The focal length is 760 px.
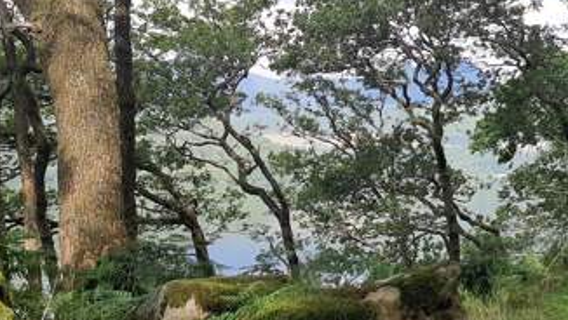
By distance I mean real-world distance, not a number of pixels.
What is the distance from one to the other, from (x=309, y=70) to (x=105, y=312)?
16397 mm

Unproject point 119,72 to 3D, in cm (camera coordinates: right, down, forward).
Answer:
(-244, -131, 1174)

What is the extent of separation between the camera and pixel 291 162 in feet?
77.1

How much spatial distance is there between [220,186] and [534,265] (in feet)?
59.1

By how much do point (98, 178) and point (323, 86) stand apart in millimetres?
15213

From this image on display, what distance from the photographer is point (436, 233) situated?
22.3m

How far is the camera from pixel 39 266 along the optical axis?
357 cm

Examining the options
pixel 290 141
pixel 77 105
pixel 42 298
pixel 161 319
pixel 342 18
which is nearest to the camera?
pixel 42 298

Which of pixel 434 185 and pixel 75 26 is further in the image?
pixel 434 185

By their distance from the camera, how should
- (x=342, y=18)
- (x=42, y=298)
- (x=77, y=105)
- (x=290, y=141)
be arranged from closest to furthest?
1. (x=42, y=298)
2. (x=77, y=105)
3. (x=342, y=18)
4. (x=290, y=141)

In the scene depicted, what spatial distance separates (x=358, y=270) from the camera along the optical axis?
9634mm

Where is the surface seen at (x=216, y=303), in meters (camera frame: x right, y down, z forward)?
(-0.56, 1.23, 6.53)

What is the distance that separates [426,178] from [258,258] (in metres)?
9.78

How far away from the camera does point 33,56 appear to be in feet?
45.3

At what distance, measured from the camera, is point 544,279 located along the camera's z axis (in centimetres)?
641

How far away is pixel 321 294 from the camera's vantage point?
269 inches

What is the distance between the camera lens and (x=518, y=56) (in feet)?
65.0

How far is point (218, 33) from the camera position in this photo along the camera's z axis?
21.1 metres

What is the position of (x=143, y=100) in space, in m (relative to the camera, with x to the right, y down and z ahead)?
(-3.75, -1.61, 21.15)

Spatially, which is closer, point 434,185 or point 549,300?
point 549,300

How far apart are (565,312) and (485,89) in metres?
17.3

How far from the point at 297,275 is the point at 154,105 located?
14328 millimetres
